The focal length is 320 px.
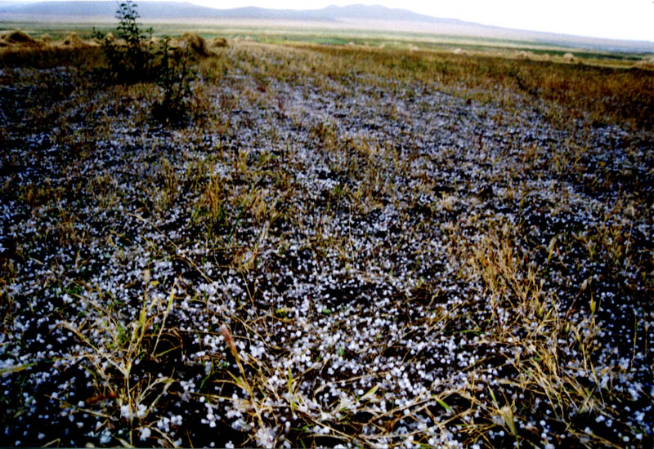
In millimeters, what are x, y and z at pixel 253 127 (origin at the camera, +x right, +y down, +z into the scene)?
(-1793, -2347, 7703)

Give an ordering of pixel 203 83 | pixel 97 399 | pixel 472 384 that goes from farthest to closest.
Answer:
pixel 203 83, pixel 472 384, pixel 97 399

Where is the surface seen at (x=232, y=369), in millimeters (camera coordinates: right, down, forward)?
(-776, 1192, 2611)

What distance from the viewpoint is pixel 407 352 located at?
2.82 m

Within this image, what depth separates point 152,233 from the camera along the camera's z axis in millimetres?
4023

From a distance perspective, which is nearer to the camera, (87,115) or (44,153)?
(44,153)

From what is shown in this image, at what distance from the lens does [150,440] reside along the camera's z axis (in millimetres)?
2045

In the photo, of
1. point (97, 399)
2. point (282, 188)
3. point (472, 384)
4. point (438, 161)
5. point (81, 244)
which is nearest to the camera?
point (97, 399)

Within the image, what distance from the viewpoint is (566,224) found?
4715 millimetres

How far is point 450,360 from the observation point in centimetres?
275

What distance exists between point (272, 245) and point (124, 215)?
6.81ft

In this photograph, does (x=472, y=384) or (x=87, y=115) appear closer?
(x=472, y=384)

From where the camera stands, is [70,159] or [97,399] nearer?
[97,399]

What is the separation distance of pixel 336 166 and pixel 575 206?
4063mm

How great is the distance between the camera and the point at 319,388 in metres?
2.47

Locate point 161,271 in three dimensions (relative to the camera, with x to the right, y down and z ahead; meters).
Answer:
(-1.82, 0.52, 3.49)

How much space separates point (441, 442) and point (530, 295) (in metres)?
2.01

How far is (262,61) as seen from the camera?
1579 centimetres

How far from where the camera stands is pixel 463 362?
2.72 meters

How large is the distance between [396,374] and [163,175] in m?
4.71

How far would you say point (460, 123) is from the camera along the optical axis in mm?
9086

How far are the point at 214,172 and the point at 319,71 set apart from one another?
463 inches

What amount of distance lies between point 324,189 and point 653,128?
34.3 feet
